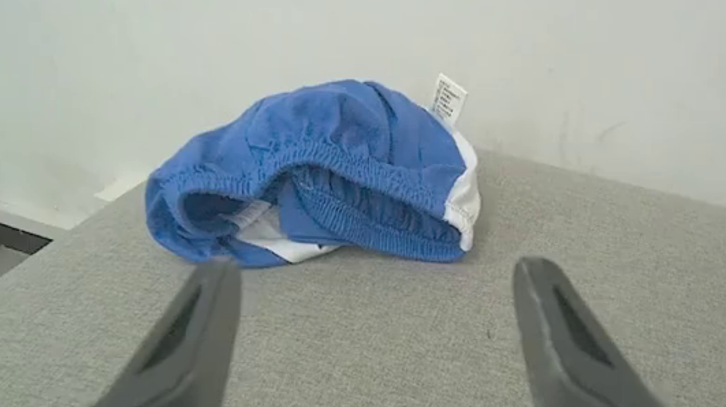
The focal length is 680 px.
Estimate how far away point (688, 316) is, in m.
0.339
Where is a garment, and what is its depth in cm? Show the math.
Pixel: (315, 171)
Endpoints: (150, 178), (478, 169)
Apparent size = √((478 − 150)² + (178 − 169)²) = 328 px
True size ≈ 17.8 cm
Depth = focal length × true size ÷ apparent size = 680 × 17.8 ÷ 328 = 36.9 cm
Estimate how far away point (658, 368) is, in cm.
30.2
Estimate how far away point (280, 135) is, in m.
0.353
